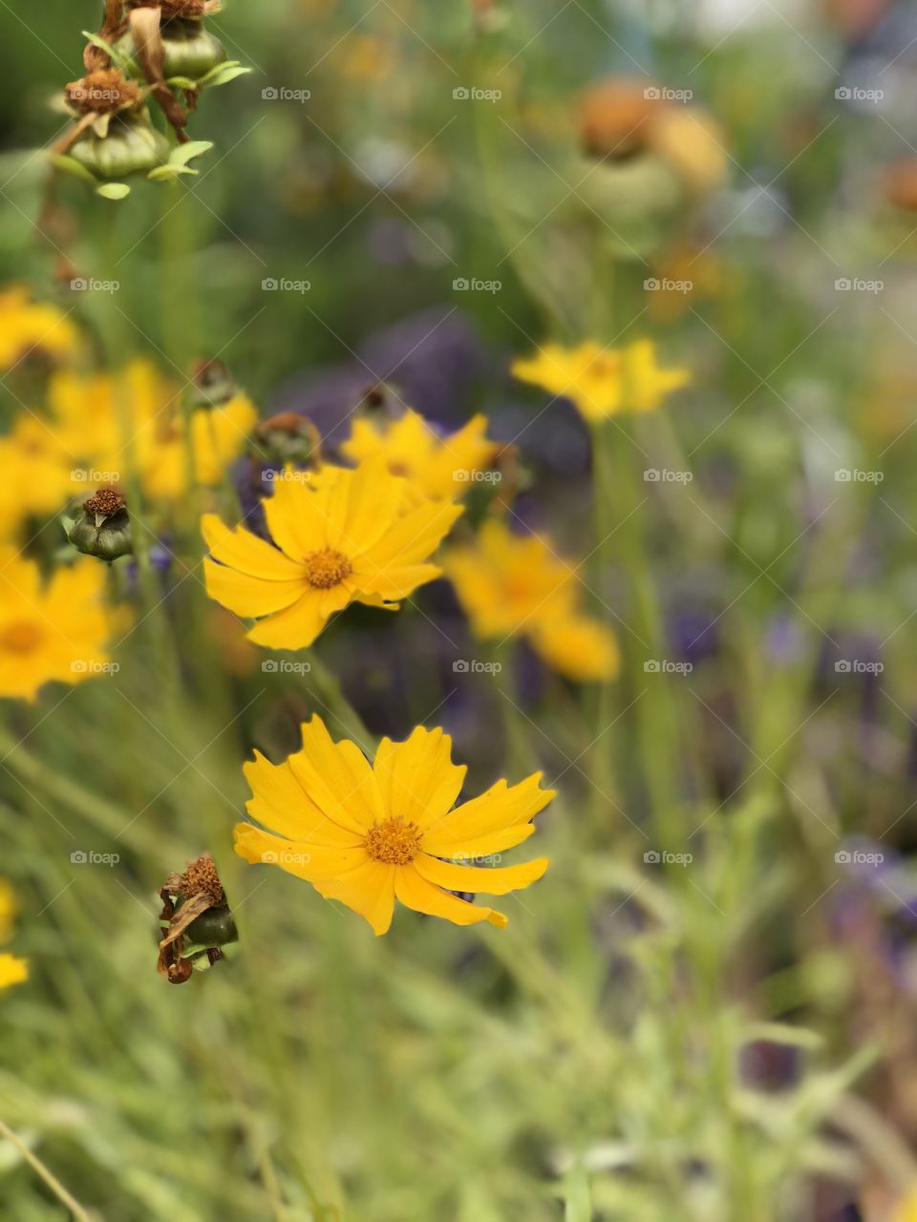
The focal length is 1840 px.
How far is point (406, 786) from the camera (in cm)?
28.7
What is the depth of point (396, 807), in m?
0.287
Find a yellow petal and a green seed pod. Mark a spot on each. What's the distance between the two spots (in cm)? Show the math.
Yellow petal: pixel (296, 854), depth ≈ 27.9 cm
Green seed pod: pixel (180, 52), depth ≈ 28.9 cm
Difference in the image plane ≈ 12.7 cm
Depth difference = 28.9 - 27.9 = 1.0 cm
Straight-line distance = √(difference in the image plane² + depth difference²) = √(12.7² + 1.0²) = 12.7 cm
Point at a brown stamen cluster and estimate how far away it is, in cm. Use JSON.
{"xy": [101, 93], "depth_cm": 28.7}
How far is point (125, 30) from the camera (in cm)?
29.2
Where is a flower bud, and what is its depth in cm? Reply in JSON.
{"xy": [103, 527], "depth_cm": 29.2}
